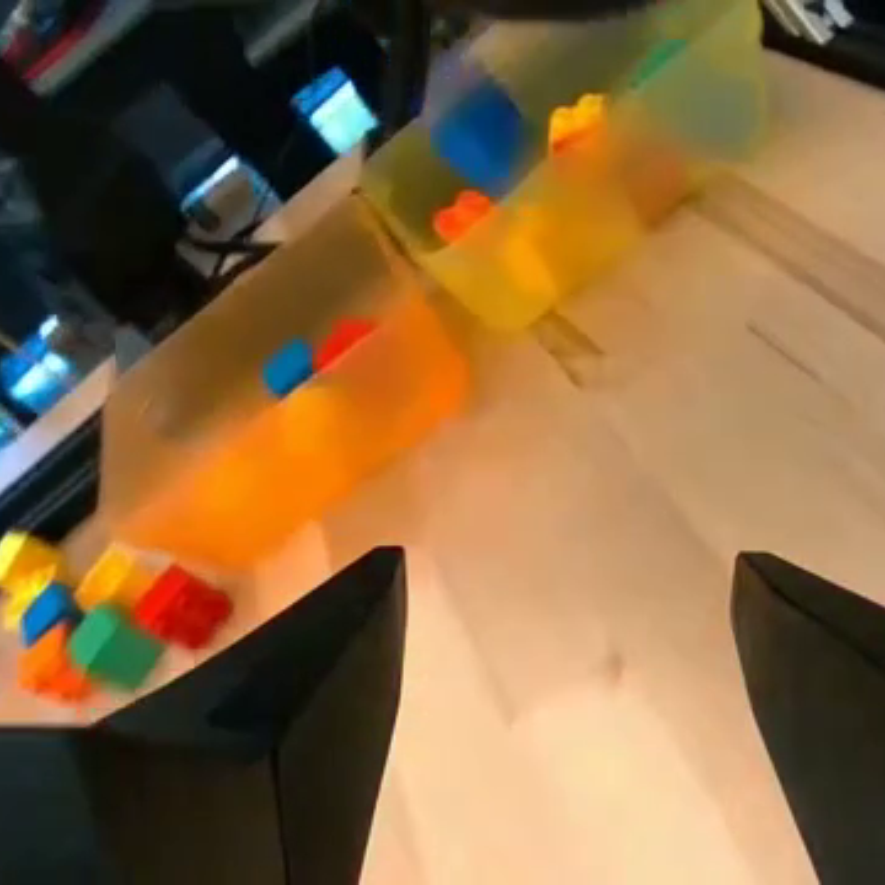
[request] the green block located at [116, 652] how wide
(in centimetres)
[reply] 4.0
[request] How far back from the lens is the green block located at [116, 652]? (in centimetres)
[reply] 38.9
